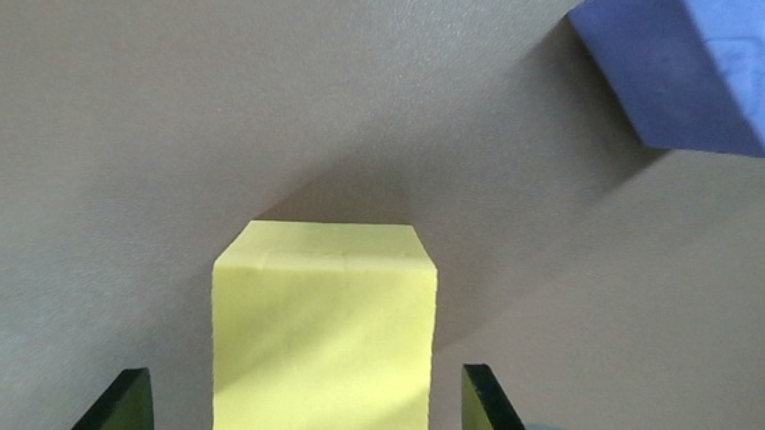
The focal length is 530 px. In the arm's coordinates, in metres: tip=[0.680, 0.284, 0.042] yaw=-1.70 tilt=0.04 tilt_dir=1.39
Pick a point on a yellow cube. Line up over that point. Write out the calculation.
Yellow cube: pixel (323, 346)
Spot straight below the gripper: (307, 376)
Error right in the picture ≈ 0.006 m
Error up in the picture ≈ 0.017 m
Picture right, in the arm's axes = (cos(yaw), sin(yaw)) = (cos(-1.70), sin(-1.70)) = (-0.129, -0.992)
Picture up, in the arm's axes = (-sin(yaw), cos(yaw)) = (0.992, -0.129)
Move = error right × picture right + error up × picture up = 0.006 × (-0.129, -0.992) + 0.017 × (0.992, -0.129) = (0.016, -0.008) m
Target = tip + move = (0.680, 0.284) + (0.016, -0.008) = (0.696, 0.276) m
Distance to move = √(0.016² + (-0.008)²) = 0.018 m
Lined up to begin with (within 0.02 m)? 0.018 < 0.02, so yes
